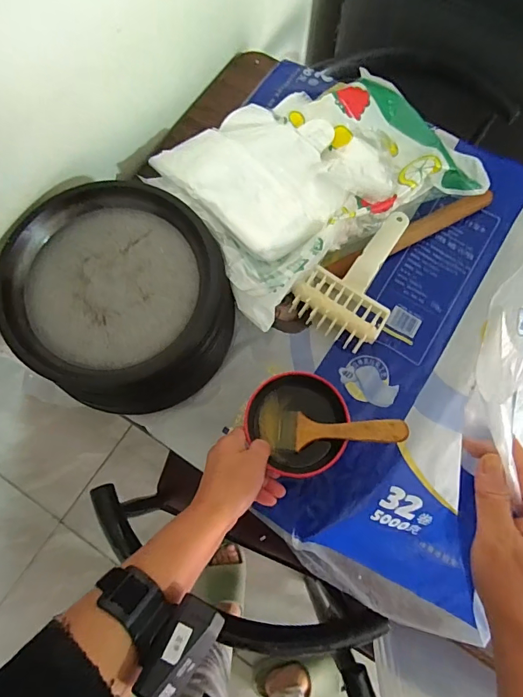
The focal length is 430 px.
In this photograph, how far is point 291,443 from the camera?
50.2cm

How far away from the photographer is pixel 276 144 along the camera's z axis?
0.574 metres

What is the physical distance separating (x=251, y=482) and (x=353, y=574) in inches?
5.56

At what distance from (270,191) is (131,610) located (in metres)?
0.455

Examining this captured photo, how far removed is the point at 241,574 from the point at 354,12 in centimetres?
132.0

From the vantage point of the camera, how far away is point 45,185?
0.524 m

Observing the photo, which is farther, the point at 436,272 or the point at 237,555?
the point at 237,555

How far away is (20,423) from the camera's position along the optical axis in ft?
4.251

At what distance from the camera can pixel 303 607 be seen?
1.205m

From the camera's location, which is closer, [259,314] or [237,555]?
[259,314]

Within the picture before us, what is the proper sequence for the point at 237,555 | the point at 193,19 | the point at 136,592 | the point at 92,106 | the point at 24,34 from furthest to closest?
the point at 237,555, the point at 193,19, the point at 92,106, the point at 24,34, the point at 136,592

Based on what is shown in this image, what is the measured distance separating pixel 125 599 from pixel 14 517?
112.7cm

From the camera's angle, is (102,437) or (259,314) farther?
(102,437)

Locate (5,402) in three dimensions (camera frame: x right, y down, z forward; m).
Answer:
(-0.773, 0.161, 1.305)

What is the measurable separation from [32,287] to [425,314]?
1.629ft

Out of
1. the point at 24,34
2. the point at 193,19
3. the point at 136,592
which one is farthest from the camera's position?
the point at 193,19

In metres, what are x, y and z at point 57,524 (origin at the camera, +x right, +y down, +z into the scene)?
(-0.587, 0.505, 1.243)

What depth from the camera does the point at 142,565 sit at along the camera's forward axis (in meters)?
0.348

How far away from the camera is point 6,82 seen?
0.411m

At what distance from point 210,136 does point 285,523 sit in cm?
50.9

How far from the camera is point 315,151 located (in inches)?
22.68

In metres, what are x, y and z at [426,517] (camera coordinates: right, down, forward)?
(0.182, 0.186, 0.477)

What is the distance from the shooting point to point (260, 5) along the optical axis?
2.322ft
